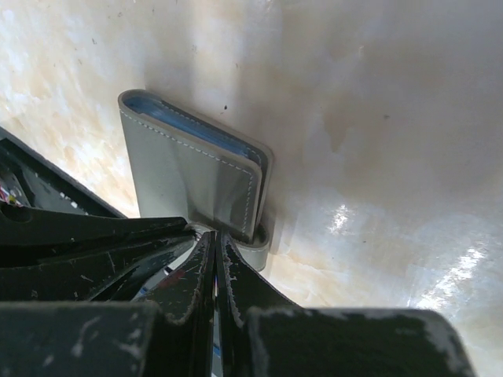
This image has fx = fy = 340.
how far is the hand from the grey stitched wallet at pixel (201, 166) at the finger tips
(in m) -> Around 0.033 metres
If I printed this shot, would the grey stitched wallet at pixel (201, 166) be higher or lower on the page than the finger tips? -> Higher
